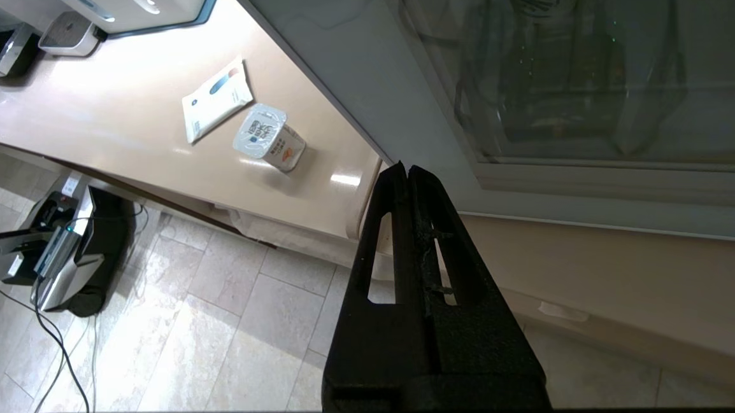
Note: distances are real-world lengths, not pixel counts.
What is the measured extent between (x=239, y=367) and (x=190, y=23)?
3.986ft

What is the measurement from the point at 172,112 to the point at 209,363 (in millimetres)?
1217

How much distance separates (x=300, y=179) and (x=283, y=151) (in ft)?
0.140

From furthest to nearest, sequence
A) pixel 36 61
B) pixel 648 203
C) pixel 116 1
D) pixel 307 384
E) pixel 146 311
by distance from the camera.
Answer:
pixel 146 311 → pixel 307 384 → pixel 36 61 → pixel 116 1 → pixel 648 203

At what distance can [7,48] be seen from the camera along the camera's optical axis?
0.982 meters

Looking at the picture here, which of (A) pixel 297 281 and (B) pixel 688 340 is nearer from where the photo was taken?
(B) pixel 688 340

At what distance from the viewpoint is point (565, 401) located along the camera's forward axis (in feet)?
3.292

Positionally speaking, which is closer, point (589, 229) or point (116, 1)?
point (589, 229)

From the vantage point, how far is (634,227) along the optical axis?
1.079ft

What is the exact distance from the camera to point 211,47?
0.713 m

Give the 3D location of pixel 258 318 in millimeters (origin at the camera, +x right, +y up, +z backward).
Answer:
(-407, -416, -1546)

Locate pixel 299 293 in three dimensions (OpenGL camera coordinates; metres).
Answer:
(-0.243, -0.310, -1.485)

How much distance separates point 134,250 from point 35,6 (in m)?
1.349

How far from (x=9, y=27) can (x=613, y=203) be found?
1.347 meters

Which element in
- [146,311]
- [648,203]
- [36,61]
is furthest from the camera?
[146,311]

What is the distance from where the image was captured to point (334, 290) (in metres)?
1.418

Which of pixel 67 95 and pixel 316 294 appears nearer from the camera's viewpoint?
pixel 67 95

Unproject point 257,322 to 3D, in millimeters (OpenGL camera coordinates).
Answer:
(-409, -432, -1544)

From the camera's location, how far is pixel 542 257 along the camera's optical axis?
363 mm

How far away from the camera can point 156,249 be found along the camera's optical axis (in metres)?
1.913

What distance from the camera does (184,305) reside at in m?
1.742

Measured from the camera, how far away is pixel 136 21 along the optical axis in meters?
0.803

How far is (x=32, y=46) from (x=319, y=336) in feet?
3.699
